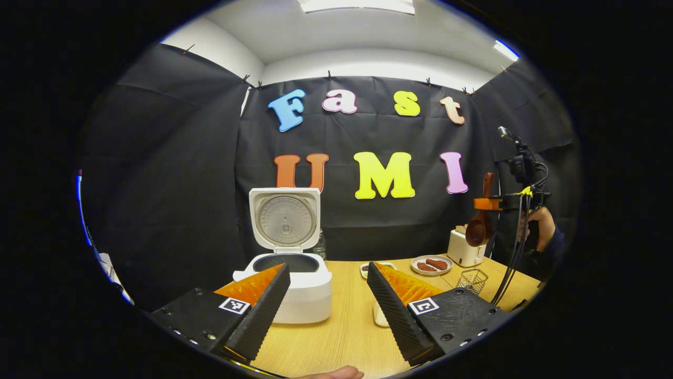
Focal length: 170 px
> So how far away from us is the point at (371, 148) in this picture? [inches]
Roughly 35.5 inches
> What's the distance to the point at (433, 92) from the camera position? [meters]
Roughly 0.831 meters
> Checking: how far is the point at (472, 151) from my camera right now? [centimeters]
Roughly 75.9 centimeters
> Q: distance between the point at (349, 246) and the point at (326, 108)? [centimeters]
Roughly 93.3 centimeters
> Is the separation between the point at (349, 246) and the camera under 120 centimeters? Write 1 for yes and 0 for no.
1
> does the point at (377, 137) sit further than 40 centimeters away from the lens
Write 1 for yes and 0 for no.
1
